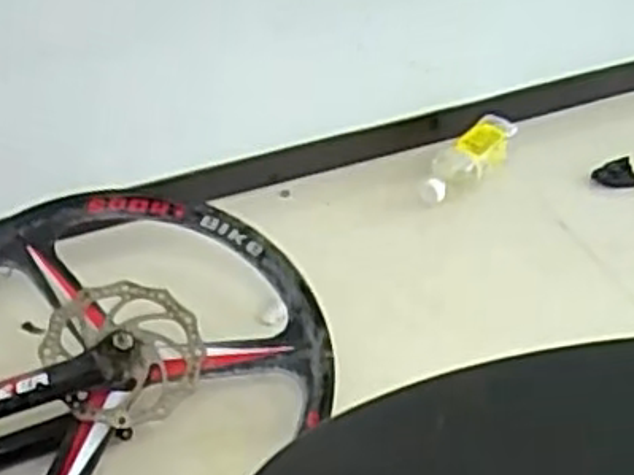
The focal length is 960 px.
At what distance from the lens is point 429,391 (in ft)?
0.615

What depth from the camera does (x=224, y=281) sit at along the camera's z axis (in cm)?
114.9

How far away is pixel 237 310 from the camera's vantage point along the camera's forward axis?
1149mm

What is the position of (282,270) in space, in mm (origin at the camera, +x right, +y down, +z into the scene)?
(-38, 38, 1026)

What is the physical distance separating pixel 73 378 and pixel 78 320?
0.113 metres

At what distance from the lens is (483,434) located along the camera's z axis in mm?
175

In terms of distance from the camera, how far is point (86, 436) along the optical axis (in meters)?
0.868

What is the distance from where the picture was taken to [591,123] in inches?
55.58

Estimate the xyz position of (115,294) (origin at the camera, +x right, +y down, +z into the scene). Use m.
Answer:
(-0.201, 0.059, 0.955)

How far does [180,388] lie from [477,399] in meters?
0.759

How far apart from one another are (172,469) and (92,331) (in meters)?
0.203

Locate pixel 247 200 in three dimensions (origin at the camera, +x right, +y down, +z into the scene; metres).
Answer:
(-0.091, -0.044, 1.260)

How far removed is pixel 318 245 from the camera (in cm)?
130.8

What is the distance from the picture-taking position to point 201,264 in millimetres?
1157

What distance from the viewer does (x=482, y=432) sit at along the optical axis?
0.175 meters
